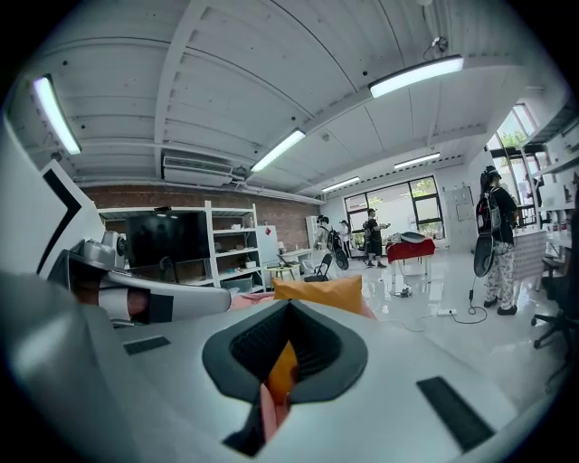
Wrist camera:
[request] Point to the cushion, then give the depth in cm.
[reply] (320, 292), 47 cm
